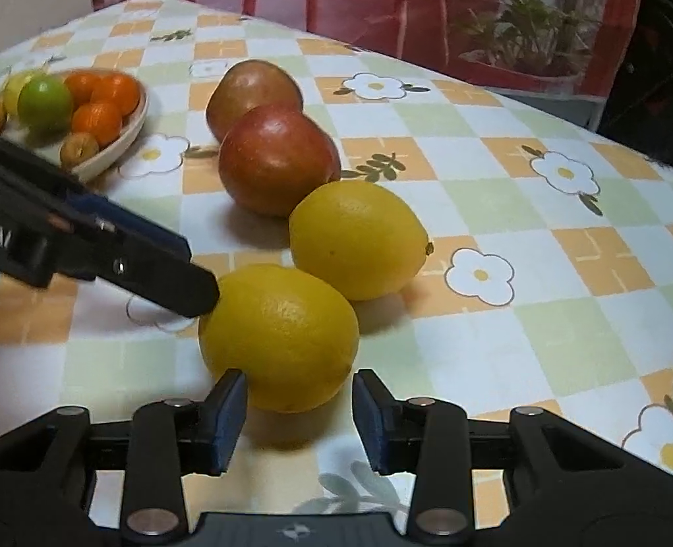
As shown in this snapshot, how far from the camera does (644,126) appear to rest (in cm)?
107.2

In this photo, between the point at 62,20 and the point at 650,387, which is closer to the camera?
the point at 650,387

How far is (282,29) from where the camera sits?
1.668 ft

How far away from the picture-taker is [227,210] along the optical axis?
28.4 cm

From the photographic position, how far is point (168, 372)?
207 mm

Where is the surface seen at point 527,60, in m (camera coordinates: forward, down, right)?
(1.014, -0.489, 0.455)

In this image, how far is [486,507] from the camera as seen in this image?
165 millimetres

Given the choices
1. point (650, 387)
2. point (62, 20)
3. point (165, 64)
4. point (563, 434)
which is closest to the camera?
point (563, 434)

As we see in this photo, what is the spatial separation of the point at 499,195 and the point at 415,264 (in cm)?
12.4

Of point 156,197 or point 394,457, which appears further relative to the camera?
point 156,197

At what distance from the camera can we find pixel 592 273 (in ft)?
0.87

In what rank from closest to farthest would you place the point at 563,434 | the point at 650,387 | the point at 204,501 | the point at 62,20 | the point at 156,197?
the point at 563,434 → the point at 204,501 → the point at 650,387 → the point at 156,197 → the point at 62,20

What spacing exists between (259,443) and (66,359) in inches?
4.00

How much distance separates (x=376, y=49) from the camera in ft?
3.14

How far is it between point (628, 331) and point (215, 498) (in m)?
0.22

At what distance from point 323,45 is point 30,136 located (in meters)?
0.30

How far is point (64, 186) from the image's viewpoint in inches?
7.13

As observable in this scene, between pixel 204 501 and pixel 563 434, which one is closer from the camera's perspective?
pixel 563 434

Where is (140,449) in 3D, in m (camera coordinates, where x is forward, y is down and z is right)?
(0.074, 0.030, -0.032)

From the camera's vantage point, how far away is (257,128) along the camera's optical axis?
24.6cm

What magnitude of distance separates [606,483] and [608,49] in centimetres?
127.4

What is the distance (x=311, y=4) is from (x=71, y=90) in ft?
2.25

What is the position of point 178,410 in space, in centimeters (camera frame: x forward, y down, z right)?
(9.3, 2.8, -3.1)
